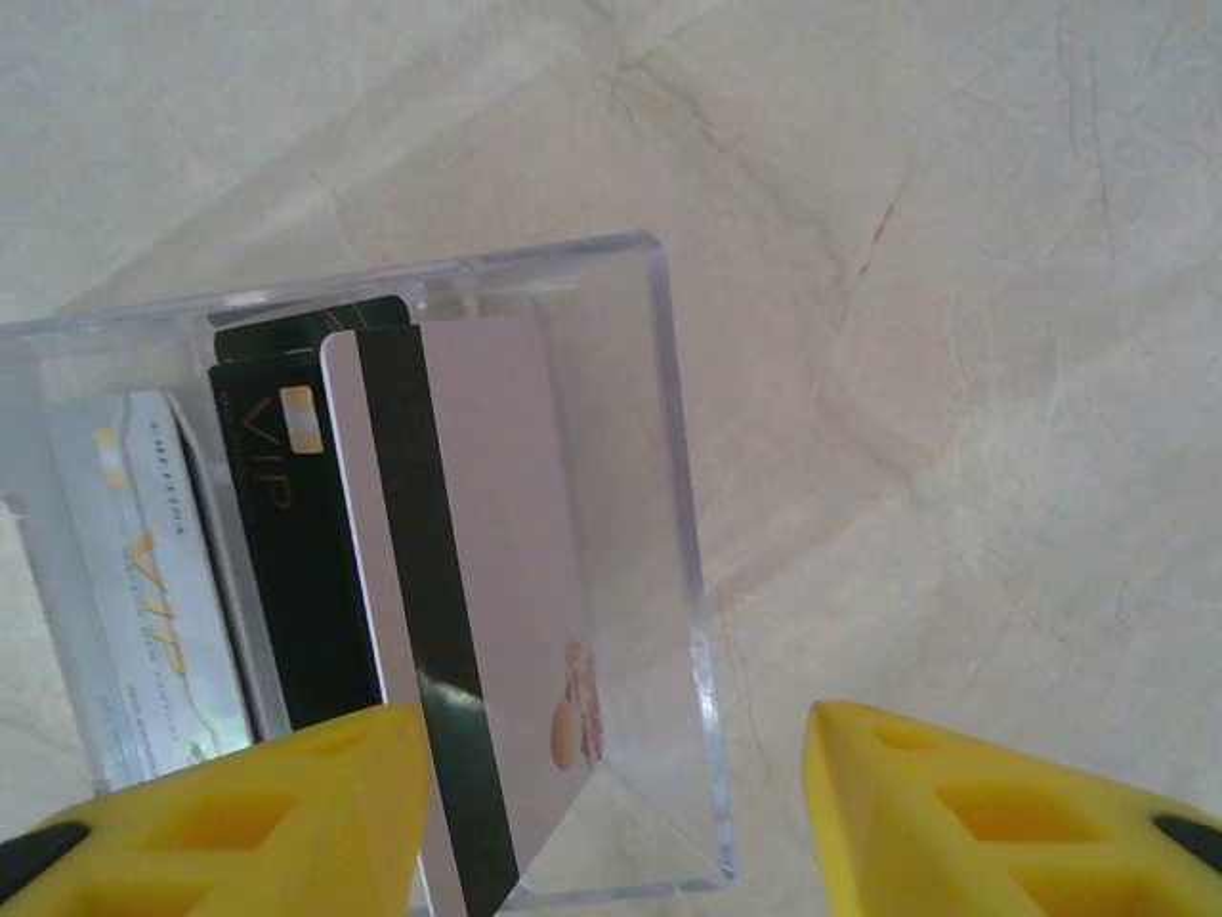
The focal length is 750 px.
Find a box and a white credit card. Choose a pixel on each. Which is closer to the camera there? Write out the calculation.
Box: at (541, 344), depth ≈ 15.5 cm
White credit card: at (100, 444), depth ≈ 12.2 cm
Depths: 12.2 < 15.5
Closer: white credit card
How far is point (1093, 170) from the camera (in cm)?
17.8
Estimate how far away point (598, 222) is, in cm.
16.1
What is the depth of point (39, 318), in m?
0.146
